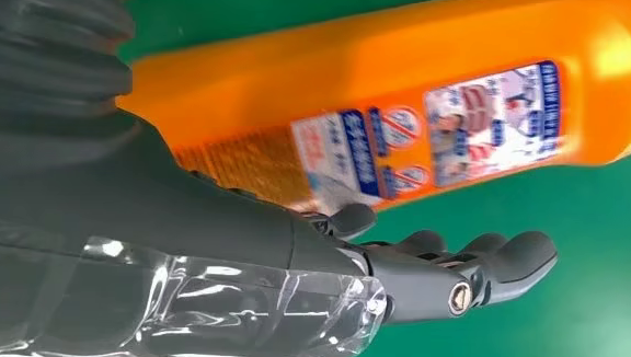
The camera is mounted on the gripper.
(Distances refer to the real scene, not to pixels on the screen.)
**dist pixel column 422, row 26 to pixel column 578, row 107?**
57 mm

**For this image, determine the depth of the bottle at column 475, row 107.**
142 mm

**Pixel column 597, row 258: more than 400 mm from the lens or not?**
no

